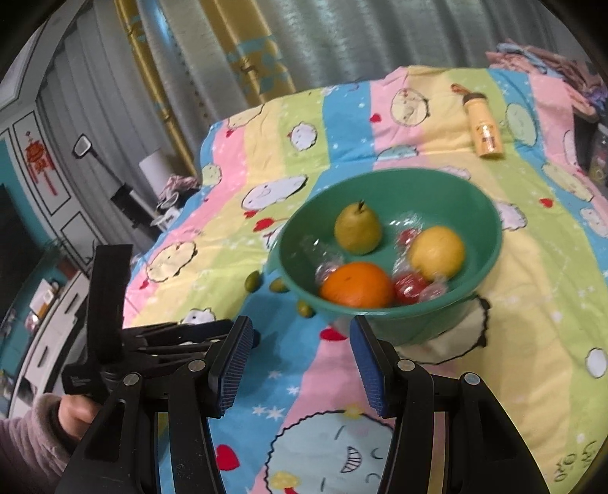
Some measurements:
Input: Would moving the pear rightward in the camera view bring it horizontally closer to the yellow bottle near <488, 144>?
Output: Yes.
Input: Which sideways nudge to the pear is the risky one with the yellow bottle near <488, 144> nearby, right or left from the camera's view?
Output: Right.
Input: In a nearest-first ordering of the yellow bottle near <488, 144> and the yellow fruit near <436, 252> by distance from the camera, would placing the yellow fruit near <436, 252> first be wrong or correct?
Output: Correct.
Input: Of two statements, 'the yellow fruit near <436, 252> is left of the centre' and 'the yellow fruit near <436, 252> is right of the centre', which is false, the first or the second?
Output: The first.
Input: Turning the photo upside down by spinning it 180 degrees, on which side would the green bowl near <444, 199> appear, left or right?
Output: Left.
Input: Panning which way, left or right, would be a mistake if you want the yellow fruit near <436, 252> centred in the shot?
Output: Left.
